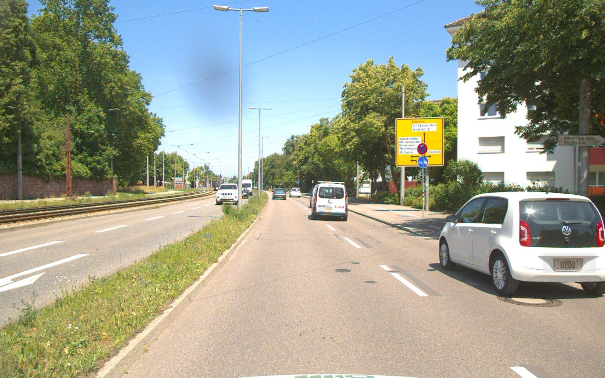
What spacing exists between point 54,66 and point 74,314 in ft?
209

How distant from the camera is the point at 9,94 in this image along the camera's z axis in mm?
39292

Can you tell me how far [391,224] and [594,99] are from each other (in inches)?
360

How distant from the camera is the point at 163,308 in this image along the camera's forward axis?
5713 mm

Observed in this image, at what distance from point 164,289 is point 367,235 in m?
10.8

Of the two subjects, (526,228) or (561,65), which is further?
(561,65)

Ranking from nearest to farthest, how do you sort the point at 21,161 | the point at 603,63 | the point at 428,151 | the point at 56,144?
the point at 603,63 < the point at 428,151 < the point at 21,161 < the point at 56,144

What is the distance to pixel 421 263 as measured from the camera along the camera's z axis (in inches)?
410

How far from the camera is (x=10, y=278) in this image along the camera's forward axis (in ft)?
25.6

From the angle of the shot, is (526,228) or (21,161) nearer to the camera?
(526,228)

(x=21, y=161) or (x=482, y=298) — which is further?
(x=21, y=161)

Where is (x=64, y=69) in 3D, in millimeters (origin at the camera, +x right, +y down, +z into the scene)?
(-30548, -13917, 63857)

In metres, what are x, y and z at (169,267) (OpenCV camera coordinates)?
(-2.23, 1.26, 8.26)

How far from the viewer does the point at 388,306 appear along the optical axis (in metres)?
6.48

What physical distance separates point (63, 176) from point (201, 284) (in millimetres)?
50680

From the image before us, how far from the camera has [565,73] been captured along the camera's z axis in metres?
18.1

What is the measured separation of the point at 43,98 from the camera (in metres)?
67.2

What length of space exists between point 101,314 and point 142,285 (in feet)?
5.79

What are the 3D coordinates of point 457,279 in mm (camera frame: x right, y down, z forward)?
(2506, 1495, 8504)

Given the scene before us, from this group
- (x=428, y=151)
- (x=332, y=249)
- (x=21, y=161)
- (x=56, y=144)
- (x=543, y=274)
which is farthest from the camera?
(x=56, y=144)

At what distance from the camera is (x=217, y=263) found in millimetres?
9109

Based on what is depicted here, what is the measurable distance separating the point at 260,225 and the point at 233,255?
8.50 meters

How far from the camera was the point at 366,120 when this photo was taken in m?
43.8
